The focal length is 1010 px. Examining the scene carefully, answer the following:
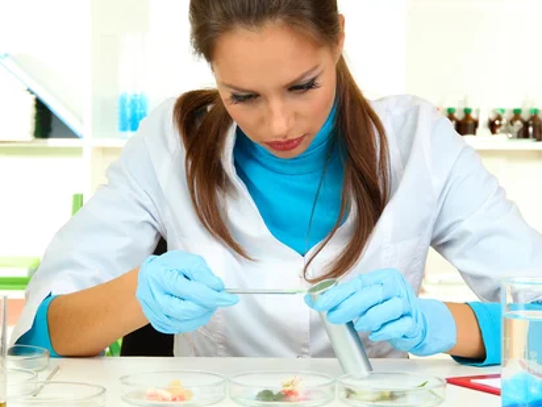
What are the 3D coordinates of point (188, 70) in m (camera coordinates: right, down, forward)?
(-0.27, -0.44, 3.36)

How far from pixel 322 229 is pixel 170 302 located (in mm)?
447

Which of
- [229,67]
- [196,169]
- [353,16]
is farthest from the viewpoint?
[353,16]

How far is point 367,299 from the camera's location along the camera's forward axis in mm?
1311

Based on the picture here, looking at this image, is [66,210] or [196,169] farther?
[66,210]

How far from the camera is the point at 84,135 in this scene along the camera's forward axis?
3.18 metres

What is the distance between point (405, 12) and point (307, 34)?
71.2 inches

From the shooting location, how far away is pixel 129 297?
4.97 ft

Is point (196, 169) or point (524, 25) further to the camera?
point (524, 25)

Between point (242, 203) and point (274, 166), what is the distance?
0.09m

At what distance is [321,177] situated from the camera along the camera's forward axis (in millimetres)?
1763

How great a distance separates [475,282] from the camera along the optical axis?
5.63 feet

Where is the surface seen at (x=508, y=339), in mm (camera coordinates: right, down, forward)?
(257, 147, 1100)

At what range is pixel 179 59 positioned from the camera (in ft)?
11.0

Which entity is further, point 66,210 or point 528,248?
point 66,210

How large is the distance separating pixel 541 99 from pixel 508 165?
9.7 inches

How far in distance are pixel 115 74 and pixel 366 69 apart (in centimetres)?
83

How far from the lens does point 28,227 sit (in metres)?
3.44

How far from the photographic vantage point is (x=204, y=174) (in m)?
1.74

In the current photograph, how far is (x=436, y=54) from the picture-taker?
3.40 m

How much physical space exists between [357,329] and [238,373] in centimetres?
17

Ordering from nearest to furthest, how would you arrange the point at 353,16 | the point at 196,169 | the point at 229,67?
the point at 229,67, the point at 196,169, the point at 353,16

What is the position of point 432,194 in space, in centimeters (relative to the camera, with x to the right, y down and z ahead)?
(28, -2, 173)
